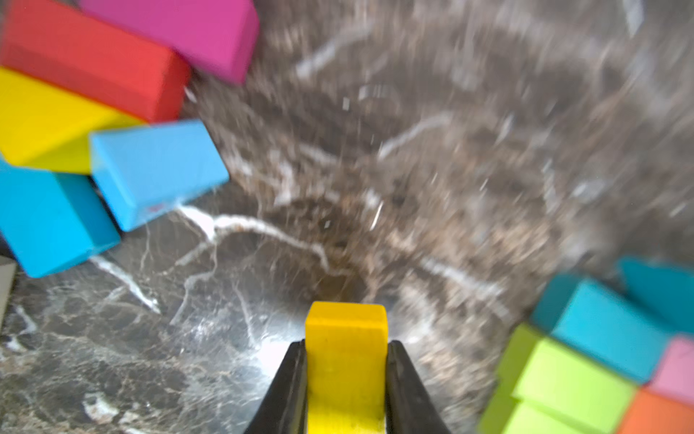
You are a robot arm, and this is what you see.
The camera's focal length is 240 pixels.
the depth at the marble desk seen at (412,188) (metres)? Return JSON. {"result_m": 0.12}
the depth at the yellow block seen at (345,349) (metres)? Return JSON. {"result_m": 0.08}
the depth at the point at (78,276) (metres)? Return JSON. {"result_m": 0.11}
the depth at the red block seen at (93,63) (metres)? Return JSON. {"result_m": 0.09}
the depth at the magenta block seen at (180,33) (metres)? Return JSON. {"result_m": 0.10}
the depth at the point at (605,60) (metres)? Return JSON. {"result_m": 0.13}
